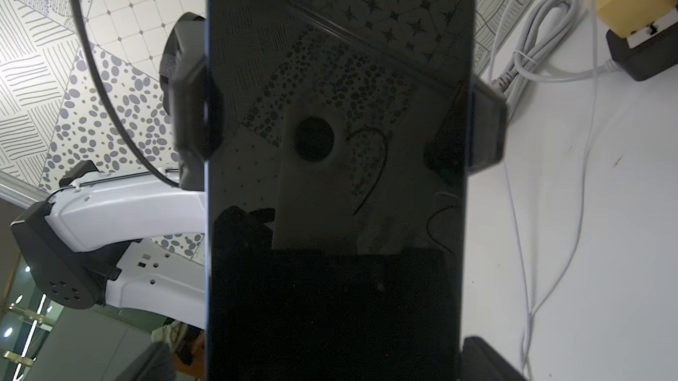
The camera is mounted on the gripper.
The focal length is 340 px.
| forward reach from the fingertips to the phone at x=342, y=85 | 2.5 cm |
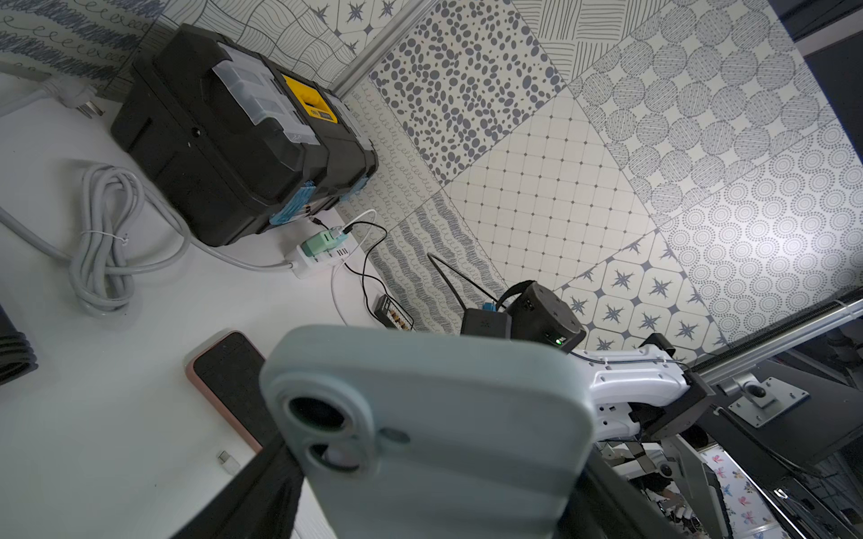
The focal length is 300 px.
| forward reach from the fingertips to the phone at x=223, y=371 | 17.3 cm |
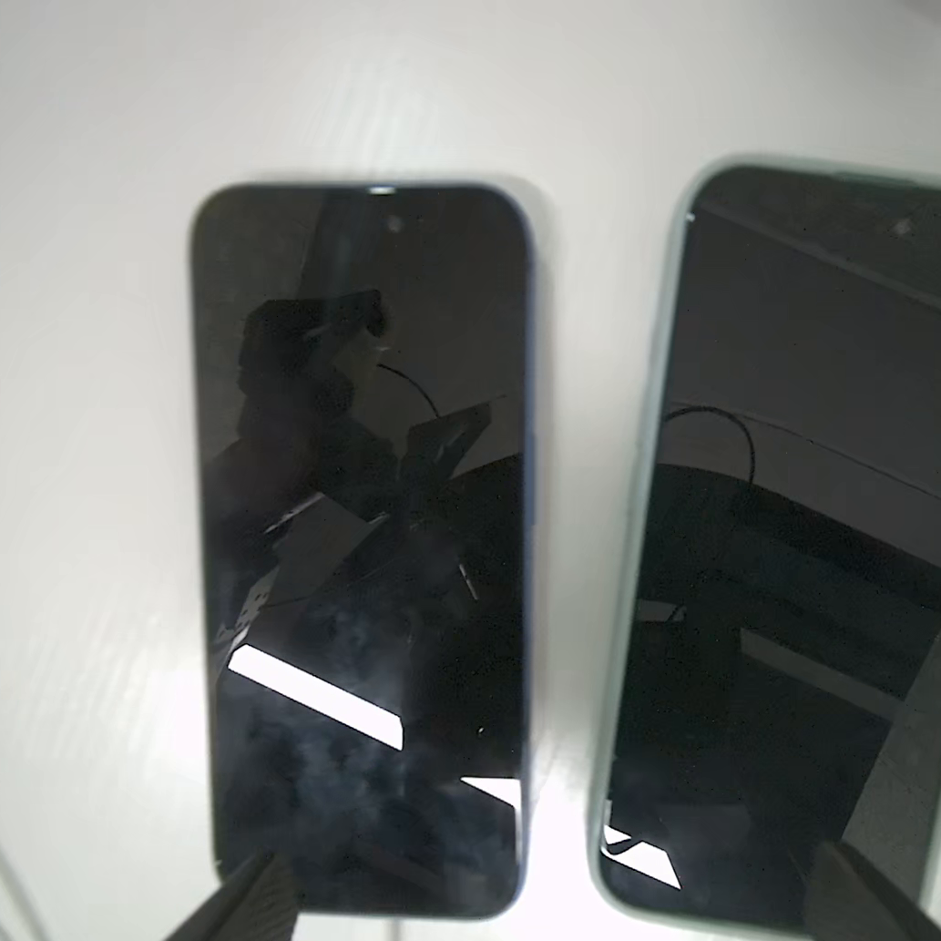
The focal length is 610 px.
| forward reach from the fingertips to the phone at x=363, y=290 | 7.4 cm |
